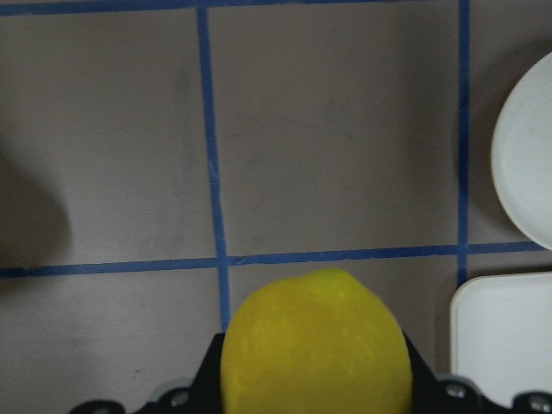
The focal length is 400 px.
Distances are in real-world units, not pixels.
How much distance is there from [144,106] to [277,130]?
0.12 m

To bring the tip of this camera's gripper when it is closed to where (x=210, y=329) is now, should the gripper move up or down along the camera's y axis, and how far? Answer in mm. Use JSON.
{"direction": "down", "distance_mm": 65}

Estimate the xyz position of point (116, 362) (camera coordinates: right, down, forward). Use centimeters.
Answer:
(-16.2, 15.7, 40.4)

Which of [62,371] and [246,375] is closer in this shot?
[246,375]

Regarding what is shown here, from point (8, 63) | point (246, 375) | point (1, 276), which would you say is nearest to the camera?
point (246, 375)

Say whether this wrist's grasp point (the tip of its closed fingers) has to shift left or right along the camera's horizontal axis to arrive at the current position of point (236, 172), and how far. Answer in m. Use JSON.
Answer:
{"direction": "left", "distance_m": 0.051}

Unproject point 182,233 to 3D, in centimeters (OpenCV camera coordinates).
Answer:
(-9.2, 2.5, 38.7)

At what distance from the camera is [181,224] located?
385mm

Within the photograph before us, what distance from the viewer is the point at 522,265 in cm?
40.1

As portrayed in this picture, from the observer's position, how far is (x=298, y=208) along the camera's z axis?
0.39 m

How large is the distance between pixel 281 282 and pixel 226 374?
0.03 m

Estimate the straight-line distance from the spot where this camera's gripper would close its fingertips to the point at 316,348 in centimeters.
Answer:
4.7

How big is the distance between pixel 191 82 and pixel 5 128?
0.579 feet

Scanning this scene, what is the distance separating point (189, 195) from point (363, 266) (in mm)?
183

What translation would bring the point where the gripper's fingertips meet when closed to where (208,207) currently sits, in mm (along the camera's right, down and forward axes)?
(-78, -57, 223)

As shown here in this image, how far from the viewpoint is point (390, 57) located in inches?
14.45

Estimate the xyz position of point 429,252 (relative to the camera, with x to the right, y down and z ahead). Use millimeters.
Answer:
(150, 45, 396)

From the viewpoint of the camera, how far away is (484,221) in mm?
393

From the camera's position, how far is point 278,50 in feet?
1.19

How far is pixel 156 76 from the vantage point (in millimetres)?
364

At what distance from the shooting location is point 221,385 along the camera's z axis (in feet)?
0.41

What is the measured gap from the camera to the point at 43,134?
369 millimetres

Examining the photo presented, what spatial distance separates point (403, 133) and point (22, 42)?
0.36 m

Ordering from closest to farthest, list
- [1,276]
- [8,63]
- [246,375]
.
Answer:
1. [246,375]
2. [8,63]
3. [1,276]

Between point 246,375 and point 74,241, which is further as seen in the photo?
point 74,241

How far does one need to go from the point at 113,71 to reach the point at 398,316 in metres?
0.36
